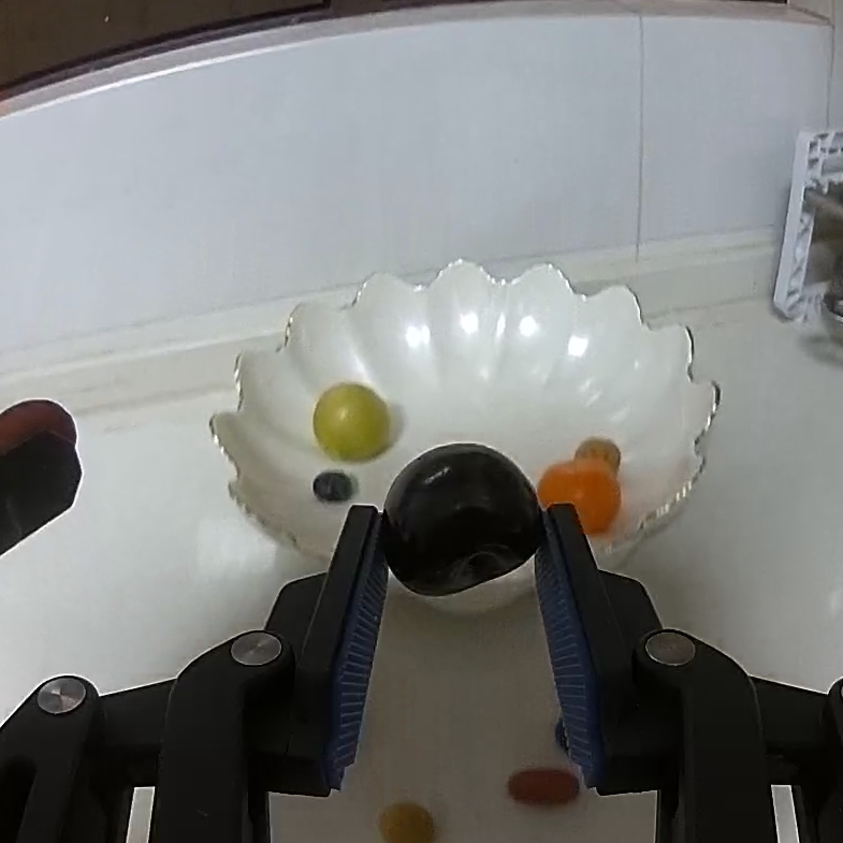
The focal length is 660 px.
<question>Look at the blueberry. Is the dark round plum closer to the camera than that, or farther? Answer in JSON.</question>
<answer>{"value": "closer"}</answer>
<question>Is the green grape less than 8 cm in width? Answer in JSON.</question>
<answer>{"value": true}</answer>
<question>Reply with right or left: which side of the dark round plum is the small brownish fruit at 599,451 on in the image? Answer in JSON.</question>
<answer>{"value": "right"}</answer>
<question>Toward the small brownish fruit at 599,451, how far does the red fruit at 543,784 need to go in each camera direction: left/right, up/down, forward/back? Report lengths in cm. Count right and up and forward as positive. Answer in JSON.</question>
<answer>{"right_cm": 5, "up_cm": 12, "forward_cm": 14}</answer>
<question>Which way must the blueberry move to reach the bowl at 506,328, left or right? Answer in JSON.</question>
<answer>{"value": "right"}</answer>
